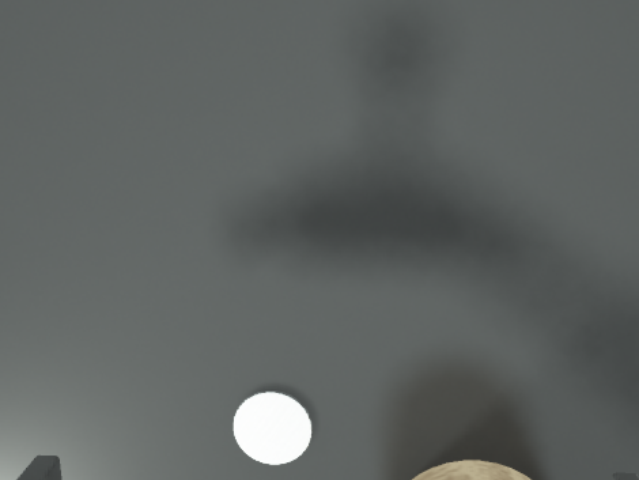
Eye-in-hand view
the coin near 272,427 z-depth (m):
0.233
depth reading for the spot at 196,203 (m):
0.220
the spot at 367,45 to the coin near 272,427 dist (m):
0.116
